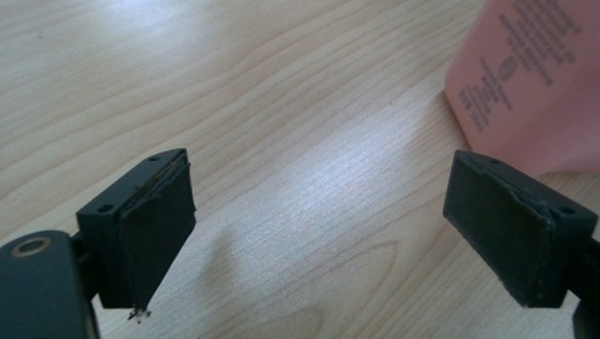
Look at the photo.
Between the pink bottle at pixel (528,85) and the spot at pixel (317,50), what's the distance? 106 mm
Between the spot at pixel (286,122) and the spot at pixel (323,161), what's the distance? 28 mm
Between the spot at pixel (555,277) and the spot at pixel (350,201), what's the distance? 75 mm
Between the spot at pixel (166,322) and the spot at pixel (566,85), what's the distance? 151 mm
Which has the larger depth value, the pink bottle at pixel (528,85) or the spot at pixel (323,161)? The spot at pixel (323,161)
